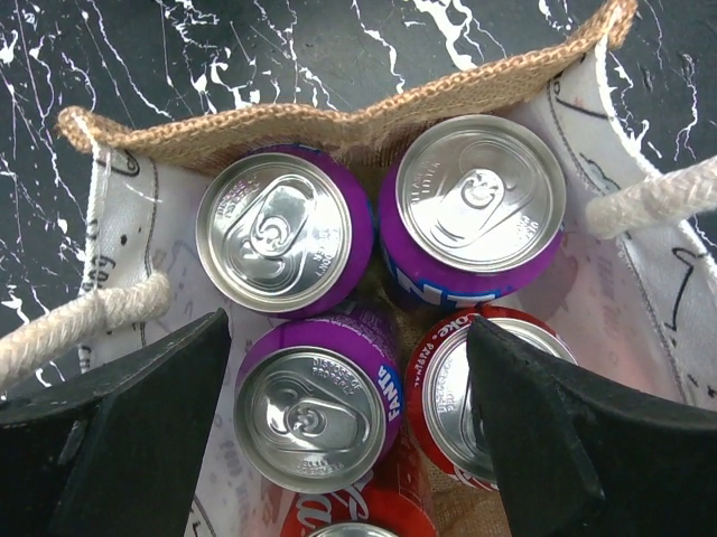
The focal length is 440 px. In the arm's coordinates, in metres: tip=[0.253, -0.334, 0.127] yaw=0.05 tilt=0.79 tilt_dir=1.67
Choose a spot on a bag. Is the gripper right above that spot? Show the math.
Bag: at (629, 299)
Going straight down, the gripper lands at: (346, 323)
Error right in the picture ~ 0.086 m
Error up in the picture ~ 0.013 m
Picture right, in the arm's axes = (cos(yaw), sin(yaw)) = (cos(0.05), sin(0.05)) = (0.999, 0.050)
Picture up, in the arm's axes = (-sin(yaw), cos(yaw)) = (-0.050, 0.999)
Move = error right * picture right + error up * picture up = 0.086 * (0.999, 0.050) + 0.013 * (-0.050, 0.999) = (0.085, 0.017) m
Target = tip + move = (0.253, -0.334) + (0.085, 0.017) = (0.338, -0.317) m
Distance to move = sqrt(0.085**2 + 0.017**2) = 0.087 m
Lined up (within 0.02 m)? 0.087 >= 0.02, so no
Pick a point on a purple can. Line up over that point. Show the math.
Purple can: at (285, 220)
Going straight down, the gripper lands at: (346, 323)
Error right in the picture ~ -0.020 m
Error up in the picture ~ 0.036 m
Picture right, in the arm's axes = (cos(yaw), sin(yaw)) = (cos(0.05), sin(0.05)) = (0.999, 0.050)
Picture up, in the arm's axes = (-sin(yaw), cos(yaw)) = (-0.050, 0.999)
Move = error right * picture right + error up * picture up = -0.020 * (0.999, 0.050) + 0.036 * (-0.050, 0.999) = (-0.022, 0.035) m
Target = tip + move = (0.253, -0.334) + (-0.022, 0.035) = (0.231, -0.299) m
Distance to move = sqrt((-0.022)**2 + 0.035**2) = 0.041 m
Lined up to begin with (within 0.02 m)? 0.041 >= 0.02, so no
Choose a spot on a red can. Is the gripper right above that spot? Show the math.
Red can: at (437, 386)
Going straight down, the gripper lands at: (346, 323)
Error right in the picture ~ 0.031 m
Error up in the picture ~ -0.021 m
Picture right, in the arm's axes = (cos(yaw), sin(yaw)) = (cos(0.05), sin(0.05)) = (0.999, 0.050)
Picture up, in the arm's axes = (-sin(yaw), cos(yaw)) = (-0.050, 0.999)
Move = error right * picture right + error up * picture up = 0.031 * (0.999, 0.050) + (-0.021) * (-0.050, 0.999) = (0.032, -0.019) m
Target = tip + move = (0.253, -0.334) + (0.032, -0.019) = (0.285, -0.353) m
Distance to move = sqrt(0.032**2 + (-0.019)**2) = 0.037 m
Lined up (within 0.02 m)? 0.037 >= 0.02, so no
